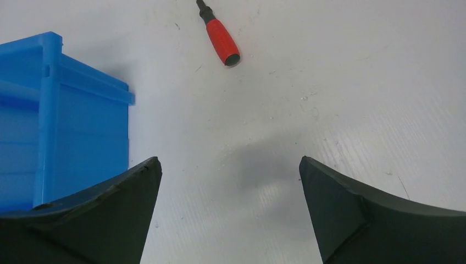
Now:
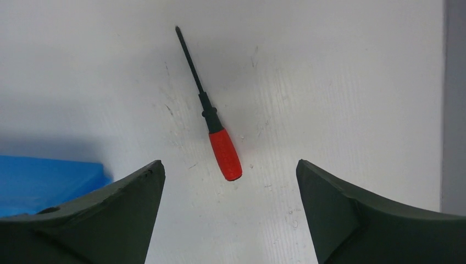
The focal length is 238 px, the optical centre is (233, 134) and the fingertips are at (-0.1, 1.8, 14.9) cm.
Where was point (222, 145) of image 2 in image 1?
[216, 30]
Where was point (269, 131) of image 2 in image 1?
[261, 16]
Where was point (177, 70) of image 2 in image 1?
out of view
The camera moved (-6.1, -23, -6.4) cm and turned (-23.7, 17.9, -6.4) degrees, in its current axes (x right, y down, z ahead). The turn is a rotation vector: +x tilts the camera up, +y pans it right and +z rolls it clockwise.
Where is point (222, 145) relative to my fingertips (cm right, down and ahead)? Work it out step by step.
Match in image 1: (216, 30)
Lens distortion: small
Without the rotation = (216, 30) rotated by (23.7, -17.9, 6.4) degrees = (139, -150)
Parallax in y = -150 − 145 = -295 px
Pixels from centre = -150 − 134 = -284 px
Depth = (focal length × move down − pixels from centre × move ahead) / parallax = (238 × (-23) − (-284) × (-6.4)) / (-295) = (-5474 − 1817.6) / (-295) = -7291.6 / (-295) = 24.7 cm
Right of the camera = (x − centre x) × depth / focal length = (222 − 233) × 24.7 / 238 = -1.1 cm
Down from the camera = (y − centre y) × depth / focal length = (145 − 134) × 24.7 / 238 = 1.1 cm
From the fingertips = (right, down, depth) − fingertips = (-1.1, 1.1, 24.7) − (-0.1, 1.8, 14.9) = (-1.0, -0.7, 9.8) cm
Between the fingers? no
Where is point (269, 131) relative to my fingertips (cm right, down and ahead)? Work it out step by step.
Match in image 1: (261, 16)
Lens distortion: small
Without the rotation = (261, 16) rotated by (23.7, -17.9, 6.4) degrees = (207, -150)
Parallax in y = -150 − 131 = -281 px
Pixels from centre = -150 − 134 = -284 px
Depth = (focal length × move down − pixels from centre × move ahead) / parallax = (238 × (-23) − (-284) × (-6.4)) / (-281) = (-5474 − 1817.6) / (-281) = -7291.6 / (-281) = 25.9 cm
Right of the camera = (x − centre x) × depth / focal length = (269 − 233) × 25.9 / 238 = 3.9 cm
Down from the camera = (y − centre y) × depth / focal length = (131 − 134) × 25.9 / 238 = -0.3 cm
From the fingertips = (right, down, depth) − fingertips = (3.9, -0.3, 25.9) − (-0.1, 1.8, 14.9) = (4.0, -2.1, 11.0) cm
Between the fingers? no
